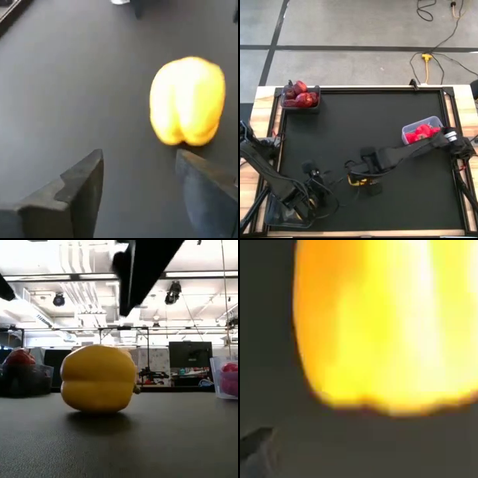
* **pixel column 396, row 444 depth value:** 9.1 in
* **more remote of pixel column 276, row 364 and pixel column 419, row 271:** pixel column 276, row 364
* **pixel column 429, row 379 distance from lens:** 5.6 in
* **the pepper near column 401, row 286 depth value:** 5.4 in
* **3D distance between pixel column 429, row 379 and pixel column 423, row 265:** 1.3 in
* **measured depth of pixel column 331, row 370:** 5.7 in
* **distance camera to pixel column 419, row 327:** 5.5 in
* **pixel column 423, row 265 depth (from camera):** 5.4 in
